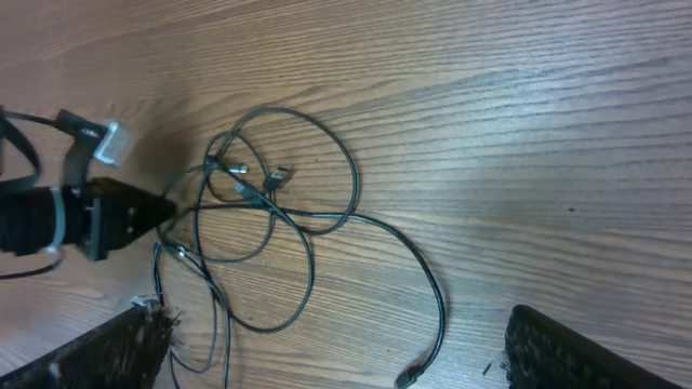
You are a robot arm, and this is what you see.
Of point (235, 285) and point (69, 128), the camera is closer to point (69, 128).
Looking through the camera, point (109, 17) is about 47.1 centimeters away.
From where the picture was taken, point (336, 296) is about 35.7 centimeters away.
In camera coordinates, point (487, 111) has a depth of 28.1 centimeters.
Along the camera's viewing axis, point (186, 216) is 44.0 centimeters out.
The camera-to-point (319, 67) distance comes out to 34.2 centimeters.
